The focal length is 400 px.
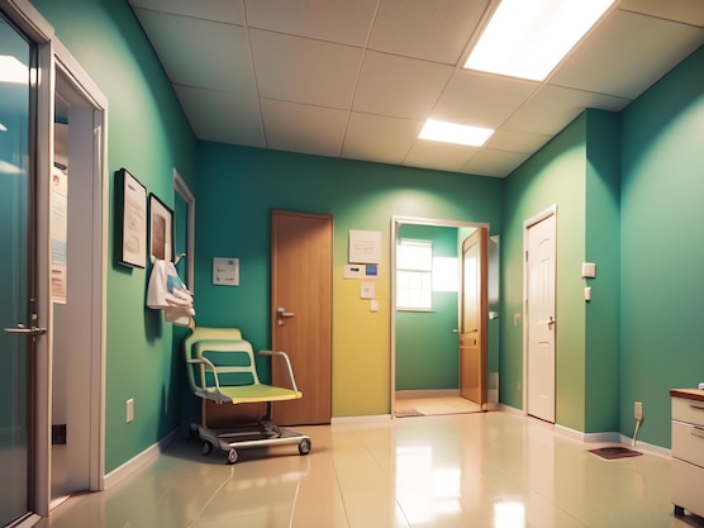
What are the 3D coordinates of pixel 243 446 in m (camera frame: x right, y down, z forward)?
(-0.74, 1.25, 2.79)

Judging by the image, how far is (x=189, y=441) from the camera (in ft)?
10.9

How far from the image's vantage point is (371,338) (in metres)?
4.22

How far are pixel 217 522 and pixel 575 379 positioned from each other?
9.47 feet

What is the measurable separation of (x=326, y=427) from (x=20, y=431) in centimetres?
267

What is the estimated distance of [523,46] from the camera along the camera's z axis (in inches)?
101

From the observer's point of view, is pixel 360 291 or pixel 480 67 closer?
pixel 480 67

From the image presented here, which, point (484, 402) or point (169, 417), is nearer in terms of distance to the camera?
point (169, 417)

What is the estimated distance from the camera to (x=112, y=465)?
2.21 m

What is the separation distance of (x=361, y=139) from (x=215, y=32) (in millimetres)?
1699

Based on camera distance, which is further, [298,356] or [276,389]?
[298,356]

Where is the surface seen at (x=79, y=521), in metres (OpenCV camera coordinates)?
(-1.19, 1.12, 1.81)

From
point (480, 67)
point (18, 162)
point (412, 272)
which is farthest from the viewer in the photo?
point (412, 272)

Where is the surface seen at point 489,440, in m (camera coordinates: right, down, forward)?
(1.14, 1.45, 3.30)

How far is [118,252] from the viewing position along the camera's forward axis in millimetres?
2258

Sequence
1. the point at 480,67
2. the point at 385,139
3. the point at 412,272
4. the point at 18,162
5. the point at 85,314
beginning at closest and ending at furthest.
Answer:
1. the point at 18,162
2. the point at 85,314
3. the point at 480,67
4. the point at 385,139
5. the point at 412,272

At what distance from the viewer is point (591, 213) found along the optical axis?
329 centimetres

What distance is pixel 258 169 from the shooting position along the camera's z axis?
13.7 ft

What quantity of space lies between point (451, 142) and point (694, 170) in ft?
6.34

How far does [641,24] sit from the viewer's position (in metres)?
2.33

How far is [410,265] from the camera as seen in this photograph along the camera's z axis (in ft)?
19.8

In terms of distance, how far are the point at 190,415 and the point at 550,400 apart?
10.8ft

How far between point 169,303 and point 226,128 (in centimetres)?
184
